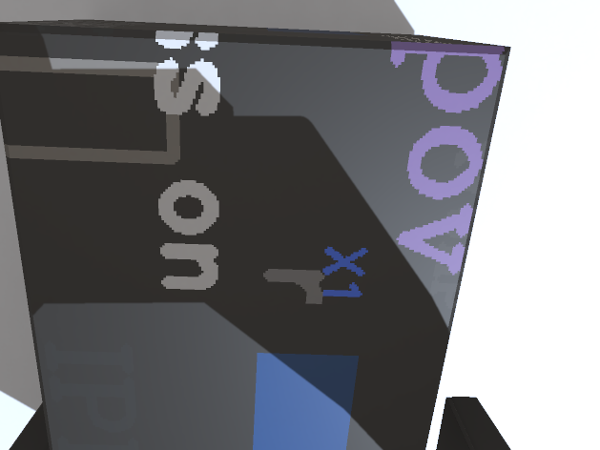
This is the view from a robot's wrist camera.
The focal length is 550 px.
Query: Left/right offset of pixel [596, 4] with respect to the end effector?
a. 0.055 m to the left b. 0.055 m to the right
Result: b.
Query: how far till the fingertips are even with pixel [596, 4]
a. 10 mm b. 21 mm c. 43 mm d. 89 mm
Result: b.
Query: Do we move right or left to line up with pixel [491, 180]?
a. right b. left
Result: a.
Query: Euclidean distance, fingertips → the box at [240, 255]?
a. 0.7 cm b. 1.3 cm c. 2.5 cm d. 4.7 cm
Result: d.
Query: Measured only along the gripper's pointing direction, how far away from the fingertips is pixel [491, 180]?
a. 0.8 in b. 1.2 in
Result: a.
